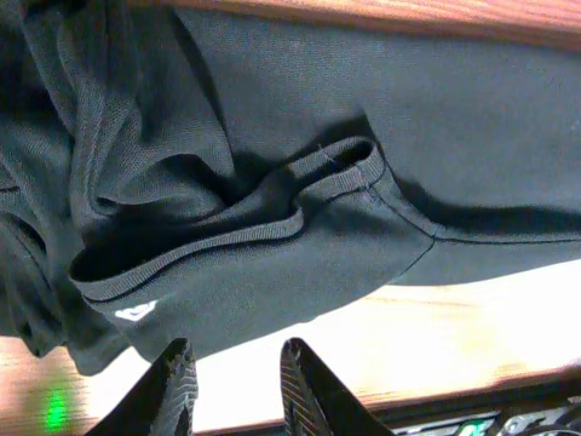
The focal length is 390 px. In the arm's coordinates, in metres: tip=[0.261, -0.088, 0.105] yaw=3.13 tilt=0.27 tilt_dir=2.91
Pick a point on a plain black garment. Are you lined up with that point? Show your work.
Plain black garment: at (229, 168)
Spot straight below the gripper: (187, 206)
Error right in the image ~ 0.020 m
Error up in the image ~ 0.012 m
Image right, in the arm's axes = (cos(yaw), sin(yaw)) = (cos(3.13), sin(3.13)) = (-1.000, 0.012)
Image up, in the arm's axes = (-sin(yaw), cos(yaw)) = (-0.012, -1.000)
Move = error right * image right + error up * image up = 0.020 * (-1.000, 0.012) + 0.012 * (-0.012, -1.000) = (-0.020, -0.012) m
Goal = tip + move = (0.261, -0.088) + (-0.020, -0.012) = (0.241, -0.100) m
Length of the move = sqrt((-0.020)**2 + (-0.012)**2) = 0.023 m
Lined up (within 0.02 m)? 0.023 >= 0.02, so no
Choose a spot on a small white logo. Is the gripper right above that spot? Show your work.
Small white logo: at (132, 314)
Spot straight below the gripper: (187, 206)
Error right in the image ~ -0.027 m
Error up in the image ~ -0.047 m
Image right, in the arm's axes = (cos(yaw), sin(yaw)) = (cos(3.13), sin(3.13)) = (-1.000, 0.012)
Image up, in the arm's axes = (-sin(yaw), cos(yaw)) = (-0.012, -1.000)
Move = error right * image right + error up * image up = -0.027 * (-1.000, 0.012) + (-0.047) * (-0.012, -1.000) = (0.028, 0.047) m
Goal = tip + move = (0.261, -0.088) + (0.028, 0.047) = (0.289, -0.041) m
Length of the move = sqrt(0.028**2 + 0.047**2) = 0.055 m
Lined up (within 0.02 m)? 0.055 >= 0.02, so no
